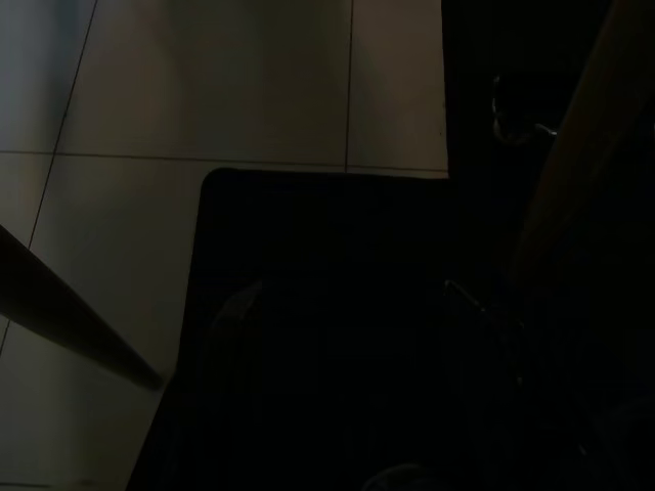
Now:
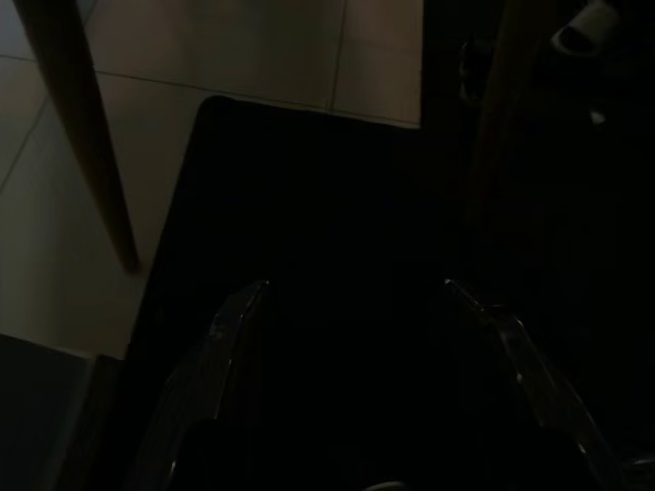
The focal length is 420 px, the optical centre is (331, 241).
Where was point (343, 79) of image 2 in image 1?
[357, 125]
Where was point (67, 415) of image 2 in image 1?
out of view
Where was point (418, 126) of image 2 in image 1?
[446, 174]
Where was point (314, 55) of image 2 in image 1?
[322, 100]
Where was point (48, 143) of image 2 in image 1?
[50, 248]
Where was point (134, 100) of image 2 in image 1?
[132, 185]
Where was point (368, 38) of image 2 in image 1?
[382, 68]
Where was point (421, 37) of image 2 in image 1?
[442, 57]
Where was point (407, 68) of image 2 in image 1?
[430, 100]
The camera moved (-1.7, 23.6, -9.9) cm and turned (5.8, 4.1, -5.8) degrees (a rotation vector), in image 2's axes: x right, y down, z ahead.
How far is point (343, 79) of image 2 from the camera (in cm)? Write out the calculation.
Same point in image 1: (357, 125)
Lens distortion: small
Corrected for the turn = (357, 125) rotated by (-5.8, -4.1, 5.8) degrees = (336, 171)
Parallax in y = 171 - 79 = 92 px
Pixels from centre = 171 - 241 = -70 px
Depth = (focal length * move down - pixels from centre * move ahead) / parallax = (420 * 23.6 - (-70) * (-9.9)) / 92 = (9912 - 693) / 92 = 9219 / 92 = 100.2 cm
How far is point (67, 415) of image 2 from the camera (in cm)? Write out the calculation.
Same point in image 1: out of view, so can't triangulate
Estimated depth ~ 57.7 cm
